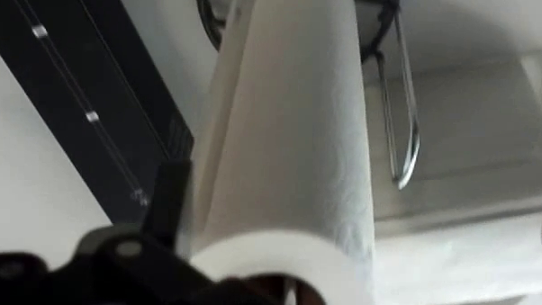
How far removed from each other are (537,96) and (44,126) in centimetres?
45.9

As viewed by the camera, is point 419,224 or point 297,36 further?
point 419,224

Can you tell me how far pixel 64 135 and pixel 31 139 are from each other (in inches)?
4.08

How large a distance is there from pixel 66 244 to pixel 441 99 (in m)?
0.446

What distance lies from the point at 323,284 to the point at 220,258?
4.3 cm

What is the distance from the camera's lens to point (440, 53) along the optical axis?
1.886 feet

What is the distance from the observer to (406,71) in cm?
53.4

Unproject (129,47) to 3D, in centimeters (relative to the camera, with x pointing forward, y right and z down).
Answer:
(54.9, -12.0, -8.9)

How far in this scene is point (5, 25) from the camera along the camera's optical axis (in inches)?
19.74

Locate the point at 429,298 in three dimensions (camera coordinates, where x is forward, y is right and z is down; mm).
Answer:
(486, 114, 104)

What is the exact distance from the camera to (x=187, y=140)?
2.053 ft

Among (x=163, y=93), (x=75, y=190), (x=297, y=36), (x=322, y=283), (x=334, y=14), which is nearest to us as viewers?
(x=322, y=283)

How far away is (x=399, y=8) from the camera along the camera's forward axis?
1.759 feet

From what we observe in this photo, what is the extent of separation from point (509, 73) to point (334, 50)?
0.239 metres

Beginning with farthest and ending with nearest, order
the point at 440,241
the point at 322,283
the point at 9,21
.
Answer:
the point at 9,21
the point at 440,241
the point at 322,283

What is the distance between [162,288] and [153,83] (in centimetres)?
49.0

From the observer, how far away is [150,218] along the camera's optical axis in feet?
0.418

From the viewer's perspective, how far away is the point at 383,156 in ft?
1.652

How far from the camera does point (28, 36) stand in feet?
1.665

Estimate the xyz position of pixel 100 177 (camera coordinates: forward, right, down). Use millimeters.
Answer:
(599, -156, 23)

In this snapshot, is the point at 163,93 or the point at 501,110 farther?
the point at 163,93

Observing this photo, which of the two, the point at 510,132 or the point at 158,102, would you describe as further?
the point at 158,102

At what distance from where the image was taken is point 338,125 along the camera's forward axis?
0.331 meters
